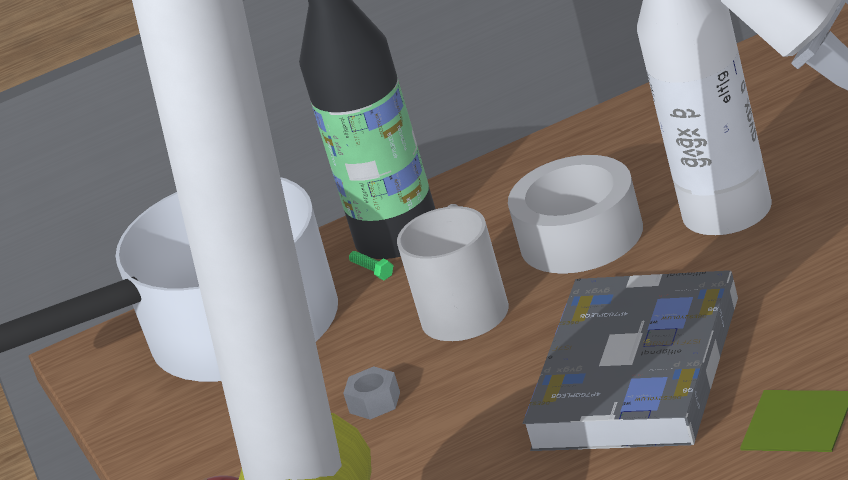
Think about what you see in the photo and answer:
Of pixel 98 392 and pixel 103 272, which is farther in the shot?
pixel 103 272

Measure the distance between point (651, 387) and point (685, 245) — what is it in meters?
0.23

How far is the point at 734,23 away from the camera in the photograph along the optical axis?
3.22 meters

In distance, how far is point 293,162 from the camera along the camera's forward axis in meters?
3.10

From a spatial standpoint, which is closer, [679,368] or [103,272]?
[679,368]

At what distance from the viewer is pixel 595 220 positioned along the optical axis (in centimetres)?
271.3

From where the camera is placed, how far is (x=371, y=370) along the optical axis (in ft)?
8.70

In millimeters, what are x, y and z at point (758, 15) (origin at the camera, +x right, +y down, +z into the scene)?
(210, -141, 2068)

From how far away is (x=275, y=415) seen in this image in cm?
227.2

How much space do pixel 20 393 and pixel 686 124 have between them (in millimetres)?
758

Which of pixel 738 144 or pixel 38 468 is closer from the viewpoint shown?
pixel 738 144

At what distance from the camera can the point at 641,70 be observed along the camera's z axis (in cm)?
320.3

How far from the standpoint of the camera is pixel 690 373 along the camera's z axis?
2530 mm

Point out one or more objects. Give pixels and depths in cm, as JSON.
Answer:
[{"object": "book", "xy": [632, 362], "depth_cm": 256.1}]

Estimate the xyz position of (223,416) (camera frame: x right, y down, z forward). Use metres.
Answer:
(-0.163, 0.144, 2.686)

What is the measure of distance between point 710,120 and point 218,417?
467mm

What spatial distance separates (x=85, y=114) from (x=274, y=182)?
2.706 ft

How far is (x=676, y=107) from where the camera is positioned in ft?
8.76
